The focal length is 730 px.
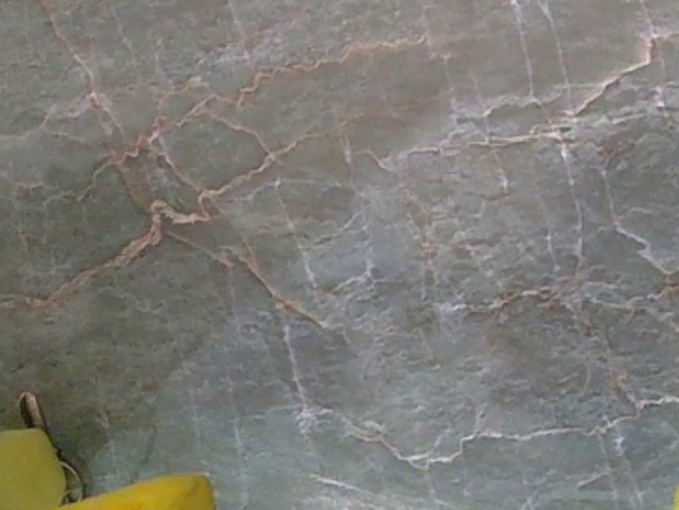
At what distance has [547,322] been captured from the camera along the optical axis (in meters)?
0.133

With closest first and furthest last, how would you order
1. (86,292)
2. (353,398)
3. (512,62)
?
(512,62)
(353,398)
(86,292)

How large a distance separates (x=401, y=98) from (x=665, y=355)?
6.9 cm

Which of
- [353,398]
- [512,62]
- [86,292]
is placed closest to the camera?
[512,62]

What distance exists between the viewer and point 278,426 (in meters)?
0.159

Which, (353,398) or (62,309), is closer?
(353,398)

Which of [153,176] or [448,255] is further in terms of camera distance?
[153,176]

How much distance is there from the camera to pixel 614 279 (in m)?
0.127

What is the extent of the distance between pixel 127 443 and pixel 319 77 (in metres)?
0.094

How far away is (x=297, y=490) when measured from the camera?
15.8 cm

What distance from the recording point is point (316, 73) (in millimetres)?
146

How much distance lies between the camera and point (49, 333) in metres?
0.180

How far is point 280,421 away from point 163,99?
72mm

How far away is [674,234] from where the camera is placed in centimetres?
12.2

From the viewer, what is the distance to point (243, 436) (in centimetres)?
16.2

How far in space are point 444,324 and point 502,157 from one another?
0.034m

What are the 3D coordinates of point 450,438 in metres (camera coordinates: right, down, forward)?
(0.022, 0.036, 0.144)

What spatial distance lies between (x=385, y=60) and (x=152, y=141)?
0.181ft

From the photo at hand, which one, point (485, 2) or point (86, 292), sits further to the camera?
point (86, 292)

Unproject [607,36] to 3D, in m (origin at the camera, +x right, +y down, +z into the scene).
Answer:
(0.047, -0.039, 0.123)

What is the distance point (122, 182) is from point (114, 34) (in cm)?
3.2

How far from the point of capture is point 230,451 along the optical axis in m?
0.164

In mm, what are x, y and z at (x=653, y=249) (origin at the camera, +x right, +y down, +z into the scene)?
(56, -1, 124)
